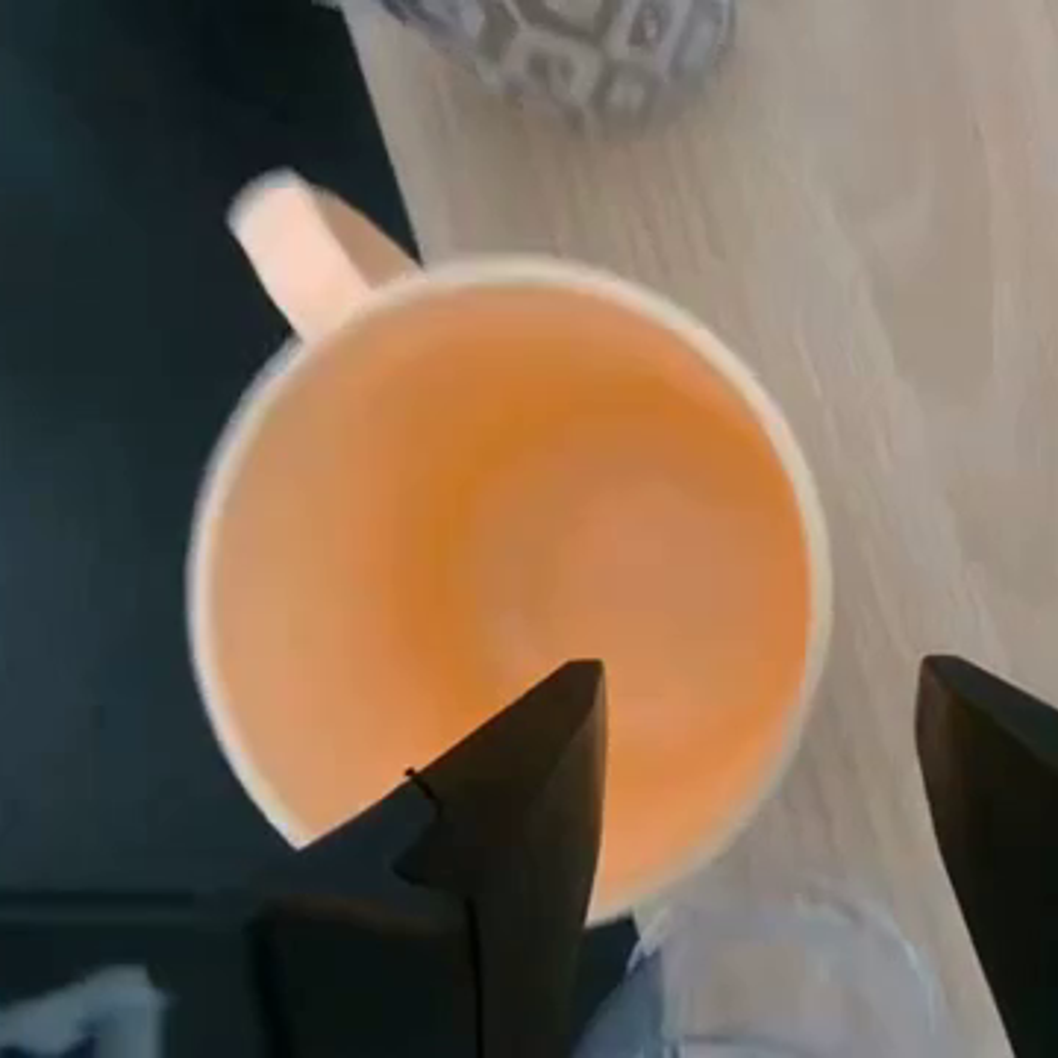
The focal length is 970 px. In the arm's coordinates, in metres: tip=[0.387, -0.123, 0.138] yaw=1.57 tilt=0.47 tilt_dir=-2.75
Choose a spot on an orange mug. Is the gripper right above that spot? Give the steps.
Orange mug: at (506, 577)
Spot straight below the gripper: (808, 660)
Offset right in the image ≈ -0.055 m
Offset up in the image ≈ 0.016 m
Image right, in the arm's axes = (cos(yaw), sin(yaw)) = (cos(1.57), sin(1.57)) = (0.001, 1.000)
Image up, in the arm's axes = (-sin(yaw), cos(yaw)) = (-1.000, 0.001)
Move = offset right * image right + offset up * image up = -0.055 * (0.001, 1.000) + 0.016 * (-1.000, 0.001) = (-0.016, -0.055) m
New position = tip + move = (0.387, -0.123) + (-0.016, -0.055) = (0.371, -0.178) m
Distance to move = sqrt((-0.016)^2 + (-0.055)^2) = 0.057 m
Lined up (within 0.02 m)? 0.057 >= 0.02, so no
